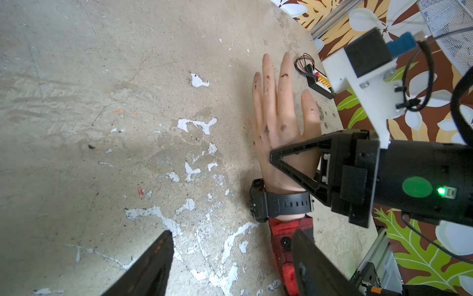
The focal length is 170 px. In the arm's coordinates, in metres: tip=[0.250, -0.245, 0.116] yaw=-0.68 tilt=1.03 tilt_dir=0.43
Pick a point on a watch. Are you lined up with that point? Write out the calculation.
Watch: pixel (281, 203)
Where the gripper would land if it went straight down: (173, 231)
Error right in the picture ≈ 0.104 m
Error up in the picture ≈ 0.027 m
Picture right, in the arm's axes = (cos(yaw), sin(yaw)) = (cos(-0.68), sin(-0.68)) = (0.778, -0.629)
Picture up, in the arm's axes = (-sin(yaw), cos(yaw)) = (0.629, 0.778)
Move = error right × picture right + error up × picture up = 0.104 × (0.778, -0.629) + 0.027 × (0.629, 0.778) = (0.098, -0.044) m
Goal = tip + move = (0.250, -0.245) + (0.098, -0.044) = (0.348, -0.289) m
Length of the move = √(0.098² + (-0.044)²) = 0.107 m
Lined up (within 0.02 m)? 0.107 ≥ 0.02, so no
